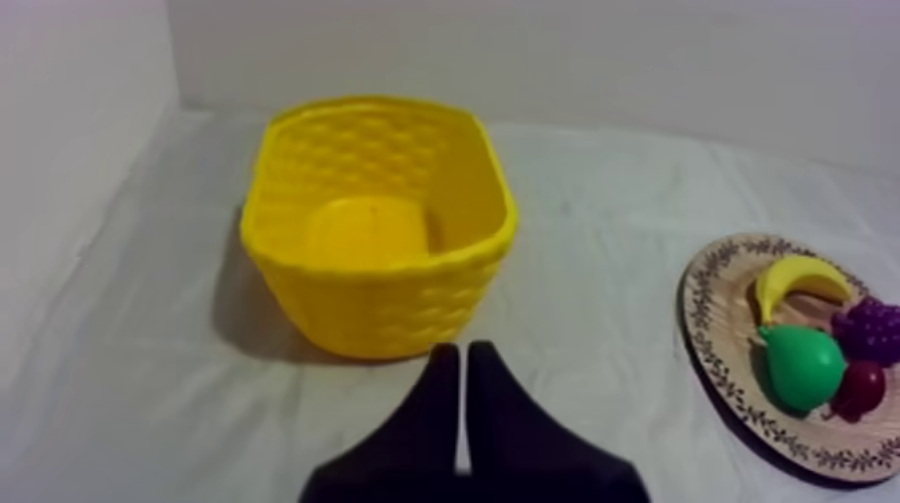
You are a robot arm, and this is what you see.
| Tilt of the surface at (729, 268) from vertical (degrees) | 85 degrees |
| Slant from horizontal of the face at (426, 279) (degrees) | 85 degrees |
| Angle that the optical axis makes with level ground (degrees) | 42 degrees |
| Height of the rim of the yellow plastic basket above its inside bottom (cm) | 11.4 centimeters |
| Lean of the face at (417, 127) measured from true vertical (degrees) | 4 degrees |
